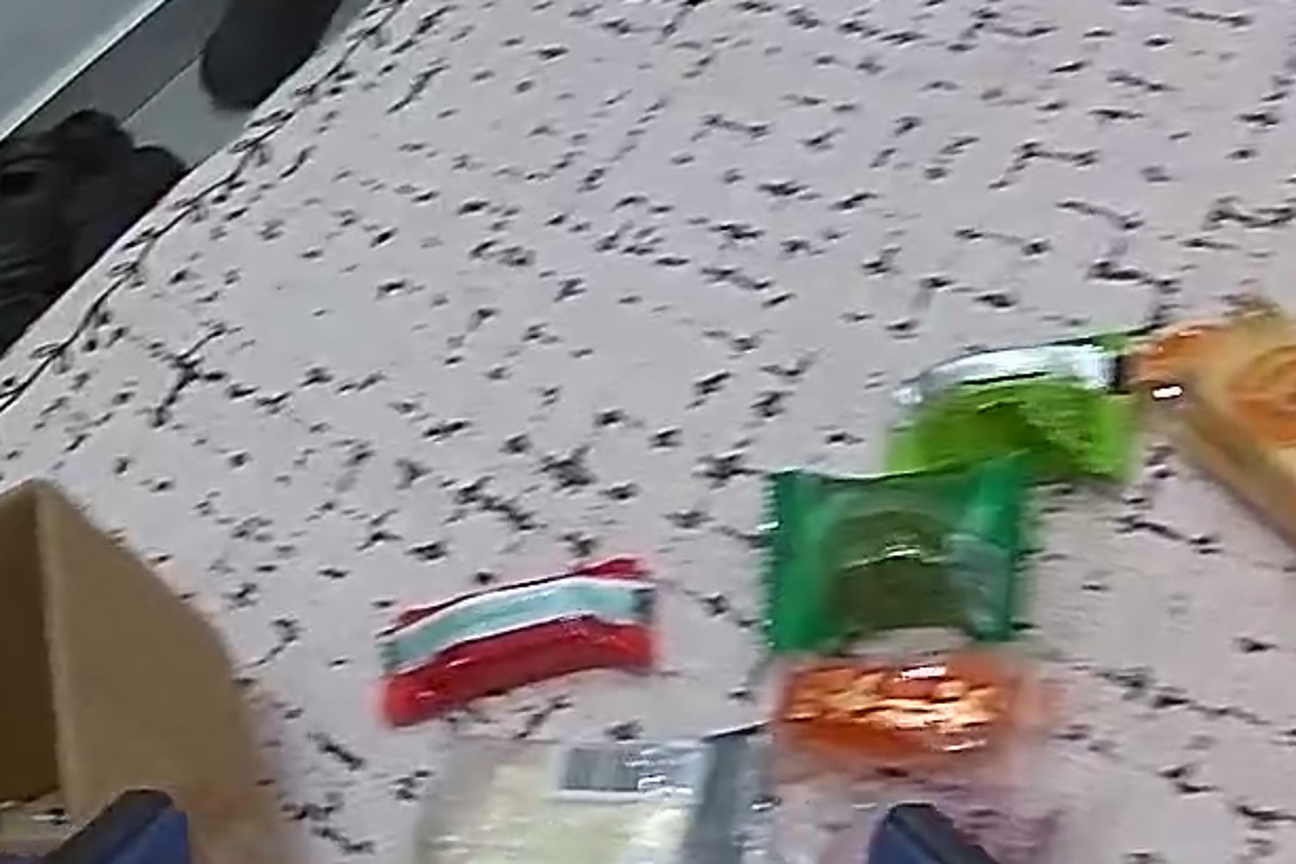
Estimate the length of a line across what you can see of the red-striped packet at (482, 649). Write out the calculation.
Real size ≈ 7.5 cm
Endpoints: (382, 674), (655, 608)
Size in pixels = √((655 − 382)² + (674 − 608)²) = 281 px
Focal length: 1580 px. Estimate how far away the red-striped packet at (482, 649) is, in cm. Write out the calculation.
Depth = focal length × real size ÷ size in pixels = 1580 × 7.5 ÷ 281 = 42.2 cm
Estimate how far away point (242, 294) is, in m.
0.555
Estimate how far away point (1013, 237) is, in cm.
44.5
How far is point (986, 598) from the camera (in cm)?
35.3
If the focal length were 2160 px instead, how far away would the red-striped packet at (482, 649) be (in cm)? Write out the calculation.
Depth = focal length × real size ÷ size in pixels = 2160 × 7.5 ÷ 281 = 57.7 cm
